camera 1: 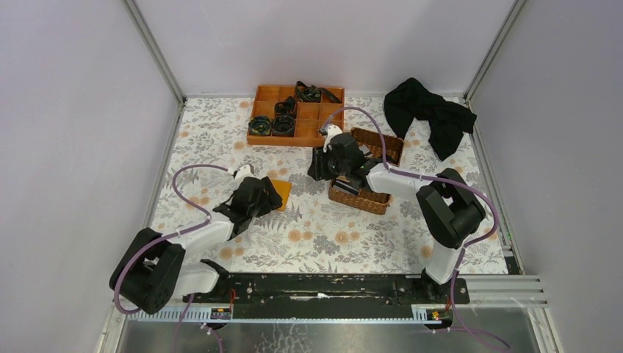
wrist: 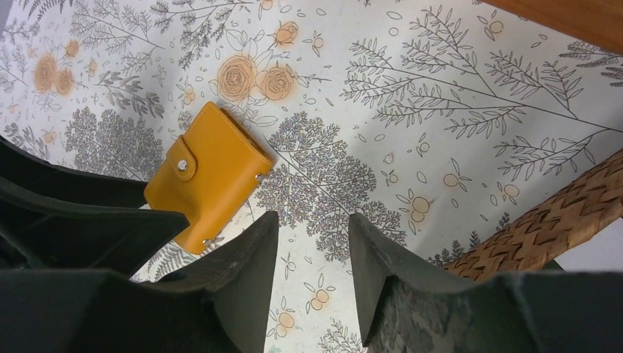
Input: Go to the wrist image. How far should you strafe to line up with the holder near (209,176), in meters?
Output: left by 0.081 metres
